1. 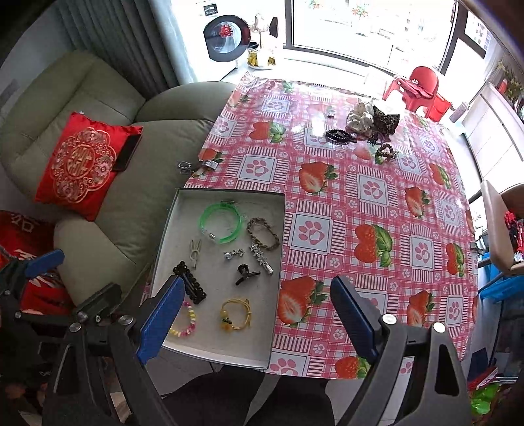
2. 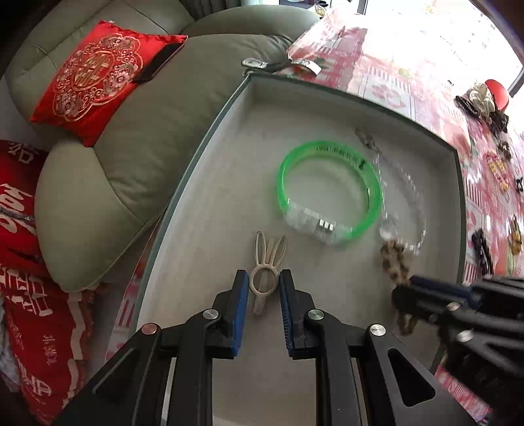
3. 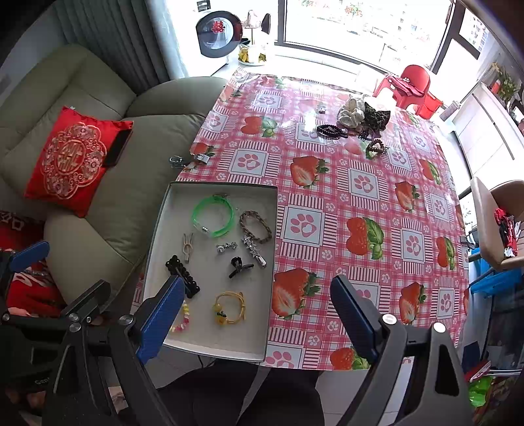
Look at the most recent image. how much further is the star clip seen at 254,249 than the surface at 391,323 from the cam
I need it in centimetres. 26.5
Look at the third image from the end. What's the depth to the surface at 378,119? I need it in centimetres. 42.2
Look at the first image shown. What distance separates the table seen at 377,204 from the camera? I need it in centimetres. 36.0
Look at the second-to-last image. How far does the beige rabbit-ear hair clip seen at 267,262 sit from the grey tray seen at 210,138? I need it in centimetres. 9.3
